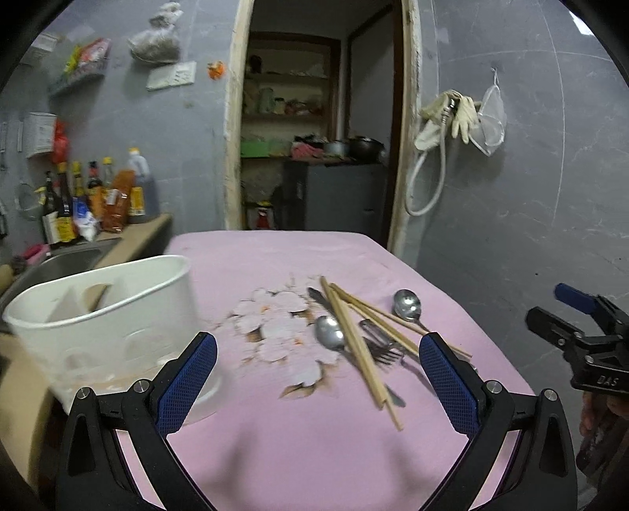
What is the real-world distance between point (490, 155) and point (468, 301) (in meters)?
0.55

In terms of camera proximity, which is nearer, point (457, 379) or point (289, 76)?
point (457, 379)

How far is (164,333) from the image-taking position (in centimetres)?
12.7

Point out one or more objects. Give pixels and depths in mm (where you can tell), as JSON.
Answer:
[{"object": "white divided utensil caddy", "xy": [102, 326]}, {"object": "pink tablecloth", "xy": [315, 452], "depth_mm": 144}, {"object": "fork", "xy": [379, 352], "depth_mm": 249}, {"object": "sink", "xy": [67, 261]}]

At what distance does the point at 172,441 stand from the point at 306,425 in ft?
0.38

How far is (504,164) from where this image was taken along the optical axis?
55.9cm

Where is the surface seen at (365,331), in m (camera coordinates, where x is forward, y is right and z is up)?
(0.280, 0.059, -0.080)

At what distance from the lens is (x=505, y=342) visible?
611mm

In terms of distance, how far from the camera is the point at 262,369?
217 mm

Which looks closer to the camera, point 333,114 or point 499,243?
point 499,243

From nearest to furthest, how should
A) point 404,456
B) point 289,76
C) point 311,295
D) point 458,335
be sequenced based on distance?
point 404,456 < point 458,335 < point 311,295 < point 289,76

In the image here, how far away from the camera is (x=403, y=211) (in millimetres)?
994

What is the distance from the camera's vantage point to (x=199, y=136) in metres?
0.65

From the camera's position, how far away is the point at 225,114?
644 millimetres

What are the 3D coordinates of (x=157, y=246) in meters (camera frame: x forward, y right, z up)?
(0.758, -0.588, 0.070)

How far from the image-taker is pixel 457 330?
27.1cm

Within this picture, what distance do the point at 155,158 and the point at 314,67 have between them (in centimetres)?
177.2

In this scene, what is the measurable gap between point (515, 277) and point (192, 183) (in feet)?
3.68
